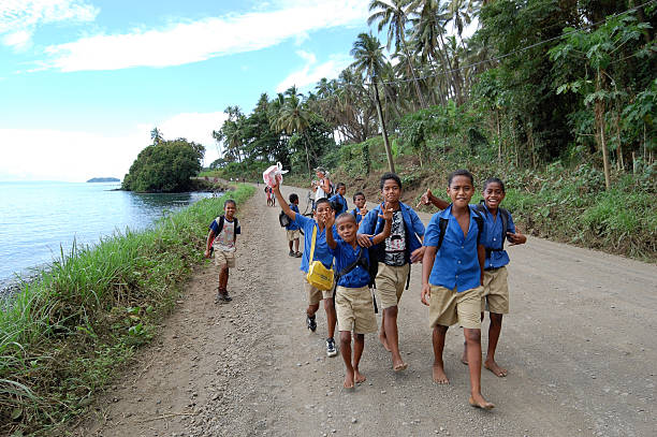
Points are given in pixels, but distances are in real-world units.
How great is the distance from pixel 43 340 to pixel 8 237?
22779mm

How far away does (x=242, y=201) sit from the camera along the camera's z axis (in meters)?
25.4

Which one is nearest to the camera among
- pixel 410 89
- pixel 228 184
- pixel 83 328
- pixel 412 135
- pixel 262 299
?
pixel 83 328

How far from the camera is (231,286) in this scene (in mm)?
6805

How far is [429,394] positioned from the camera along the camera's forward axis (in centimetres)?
304

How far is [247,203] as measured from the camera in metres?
25.5

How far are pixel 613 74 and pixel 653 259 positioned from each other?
5.42 metres

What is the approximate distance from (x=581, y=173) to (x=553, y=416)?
371 inches

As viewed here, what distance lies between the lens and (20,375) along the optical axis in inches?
130

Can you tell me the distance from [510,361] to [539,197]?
27.1ft

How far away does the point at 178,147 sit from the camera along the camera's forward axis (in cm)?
7081

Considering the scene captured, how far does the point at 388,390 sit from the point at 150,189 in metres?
78.1

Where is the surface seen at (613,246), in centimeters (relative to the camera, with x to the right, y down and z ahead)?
(544, 53, 721)

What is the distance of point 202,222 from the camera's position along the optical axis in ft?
39.7

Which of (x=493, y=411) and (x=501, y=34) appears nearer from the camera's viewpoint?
(x=493, y=411)

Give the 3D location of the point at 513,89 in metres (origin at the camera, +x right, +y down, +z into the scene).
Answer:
(6.38, -4.44, 13.00)

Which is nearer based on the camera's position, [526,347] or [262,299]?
[526,347]

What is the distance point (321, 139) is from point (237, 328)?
154 ft

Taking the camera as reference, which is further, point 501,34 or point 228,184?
point 228,184

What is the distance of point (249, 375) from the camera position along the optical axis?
3.61 meters

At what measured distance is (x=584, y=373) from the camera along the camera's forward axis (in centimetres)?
318

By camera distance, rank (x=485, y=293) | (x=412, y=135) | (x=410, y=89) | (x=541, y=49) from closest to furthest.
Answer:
(x=485, y=293), (x=541, y=49), (x=412, y=135), (x=410, y=89)

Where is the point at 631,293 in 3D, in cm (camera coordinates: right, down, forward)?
(399, 99, 497)
